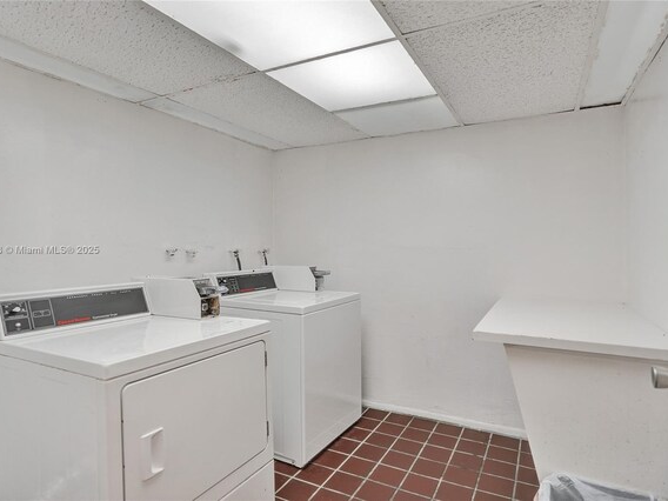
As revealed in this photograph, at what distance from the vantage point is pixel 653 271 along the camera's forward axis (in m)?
1.89

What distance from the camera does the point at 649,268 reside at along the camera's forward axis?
6.42 ft

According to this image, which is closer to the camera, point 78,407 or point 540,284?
point 78,407

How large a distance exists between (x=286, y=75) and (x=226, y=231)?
138cm

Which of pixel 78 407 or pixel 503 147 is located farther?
pixel 503 147

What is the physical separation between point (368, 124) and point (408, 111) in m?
0.34

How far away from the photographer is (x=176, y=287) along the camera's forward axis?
193cm

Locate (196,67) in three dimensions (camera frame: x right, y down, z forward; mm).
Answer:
(-635, -847, 1872)

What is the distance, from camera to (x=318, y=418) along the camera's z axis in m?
2.44

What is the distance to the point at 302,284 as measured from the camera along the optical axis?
3029mm

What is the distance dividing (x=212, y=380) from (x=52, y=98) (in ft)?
5.17

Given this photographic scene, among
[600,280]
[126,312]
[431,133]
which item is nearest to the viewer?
[126,312]

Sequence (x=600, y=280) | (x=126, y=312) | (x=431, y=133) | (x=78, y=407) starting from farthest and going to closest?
1. (x=431, y=133)
2. (x=600, y=280)
3. (x=126, y=312)
4. (x=78, y=407)

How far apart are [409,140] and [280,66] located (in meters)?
1.42

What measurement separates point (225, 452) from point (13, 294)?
3.33ft

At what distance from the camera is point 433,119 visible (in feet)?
8.81

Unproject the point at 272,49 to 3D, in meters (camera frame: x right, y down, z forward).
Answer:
(-0.26, -0.83, 1.69)

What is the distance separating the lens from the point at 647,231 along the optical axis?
6.57ft

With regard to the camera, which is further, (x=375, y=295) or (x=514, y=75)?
(x=375, y=295)

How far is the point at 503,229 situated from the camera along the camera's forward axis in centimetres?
274

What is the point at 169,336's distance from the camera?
1.54 m

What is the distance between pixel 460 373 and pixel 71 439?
236cm

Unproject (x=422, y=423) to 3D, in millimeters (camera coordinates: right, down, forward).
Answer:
(621, 1215, 2867)
